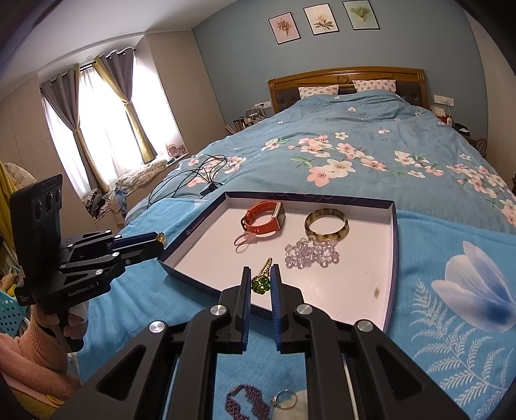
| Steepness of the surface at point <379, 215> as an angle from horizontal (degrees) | 63 |
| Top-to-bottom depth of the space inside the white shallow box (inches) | 1.0 |
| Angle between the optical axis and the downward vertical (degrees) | 58 |
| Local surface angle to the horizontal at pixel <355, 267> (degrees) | 0 |
